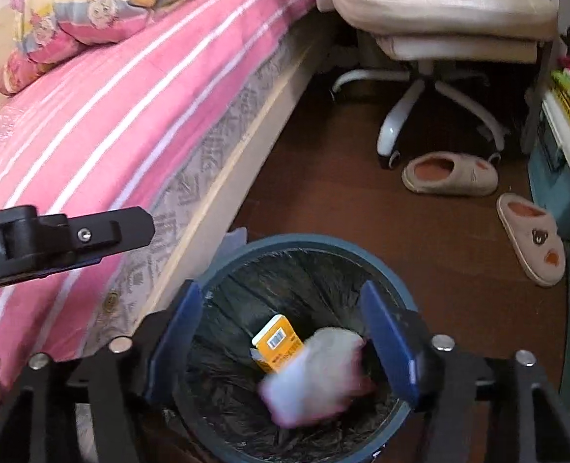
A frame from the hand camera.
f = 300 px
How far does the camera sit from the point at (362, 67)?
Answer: ~1095 millimeters
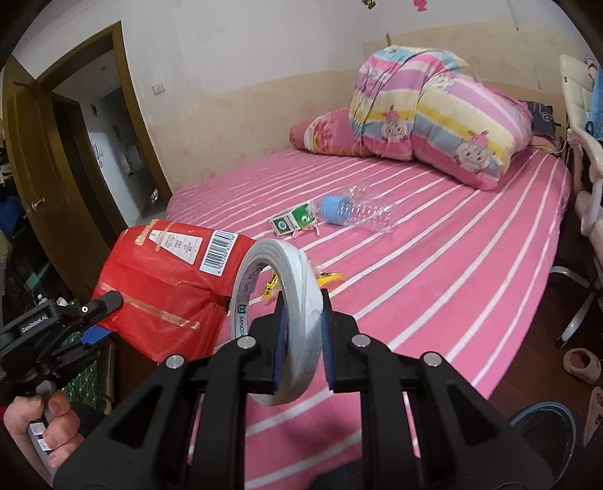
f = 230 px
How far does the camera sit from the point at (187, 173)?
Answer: ~1531 millimeters
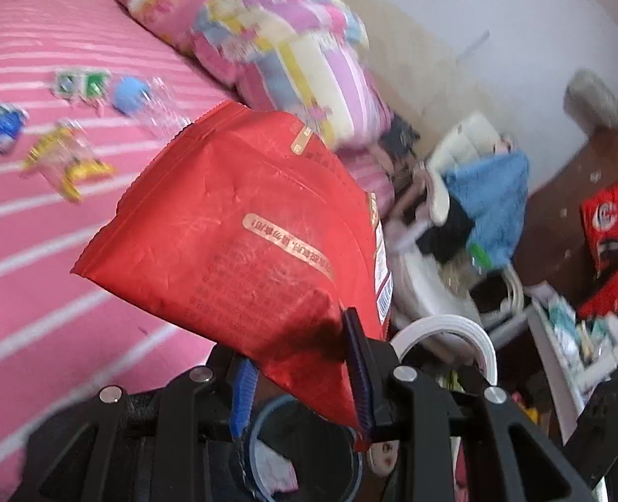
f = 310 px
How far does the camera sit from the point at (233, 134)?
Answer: ~111 millimeters
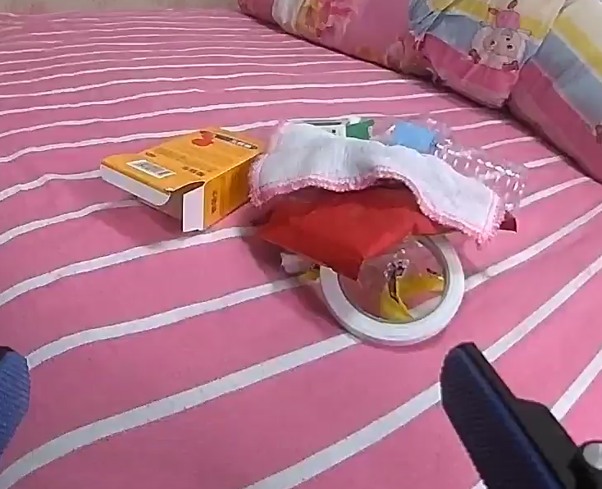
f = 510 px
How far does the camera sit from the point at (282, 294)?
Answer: ~357 millimeters
